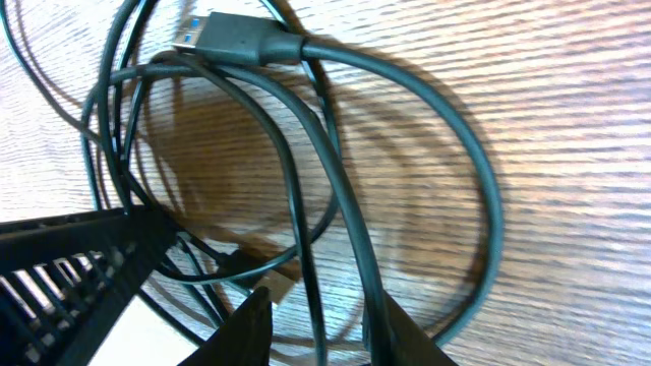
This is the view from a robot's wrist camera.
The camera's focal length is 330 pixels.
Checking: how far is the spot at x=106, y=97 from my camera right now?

5.1 inches from the camera.

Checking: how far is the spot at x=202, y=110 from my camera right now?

4.9 inches from the camera.

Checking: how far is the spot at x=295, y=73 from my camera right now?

4.0 inches from the camera.

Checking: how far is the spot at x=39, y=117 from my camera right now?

7.0 inches from the camera.

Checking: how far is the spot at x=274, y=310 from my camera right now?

5.4 inches from the camera.

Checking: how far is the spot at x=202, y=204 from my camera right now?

5.4 inches from the camera.

